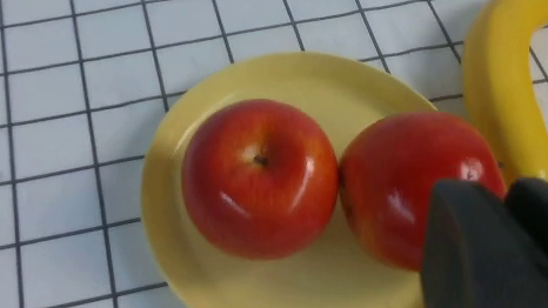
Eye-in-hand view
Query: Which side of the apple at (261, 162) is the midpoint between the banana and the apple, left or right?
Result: right
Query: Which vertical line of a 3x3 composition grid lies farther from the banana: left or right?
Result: left
